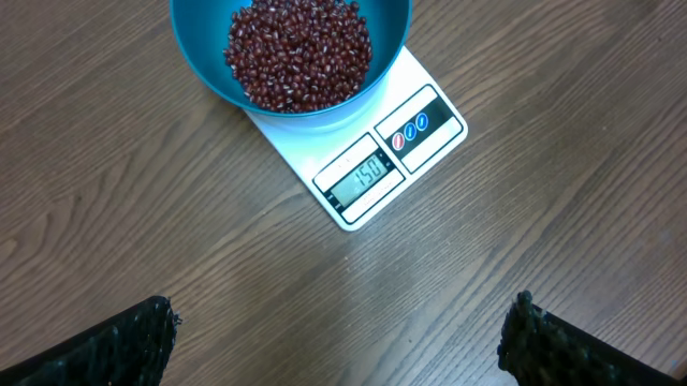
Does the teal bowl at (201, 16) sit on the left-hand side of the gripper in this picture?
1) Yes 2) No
1) Yes
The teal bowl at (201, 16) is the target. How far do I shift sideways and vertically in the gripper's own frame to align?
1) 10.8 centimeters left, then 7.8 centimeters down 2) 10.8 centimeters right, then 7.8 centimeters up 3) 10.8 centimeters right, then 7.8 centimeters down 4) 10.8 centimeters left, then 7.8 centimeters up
4) 10.8 centimeters left, then 7.8 centimeters up
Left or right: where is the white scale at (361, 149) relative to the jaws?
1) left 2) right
2) right
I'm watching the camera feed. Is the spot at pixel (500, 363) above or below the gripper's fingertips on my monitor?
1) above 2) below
2) below
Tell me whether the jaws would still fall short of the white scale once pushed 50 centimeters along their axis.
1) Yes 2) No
2) No
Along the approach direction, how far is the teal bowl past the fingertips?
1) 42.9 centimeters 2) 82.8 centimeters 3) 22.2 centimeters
3) 22.2 centimeters
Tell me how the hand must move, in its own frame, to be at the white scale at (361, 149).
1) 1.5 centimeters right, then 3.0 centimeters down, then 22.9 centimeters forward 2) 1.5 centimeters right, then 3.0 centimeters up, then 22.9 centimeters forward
1) 1.5 centimeters right, then 3.0 centimeters down, then 22.9 centimeters forward
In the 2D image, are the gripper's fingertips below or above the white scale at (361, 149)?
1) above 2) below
2) below
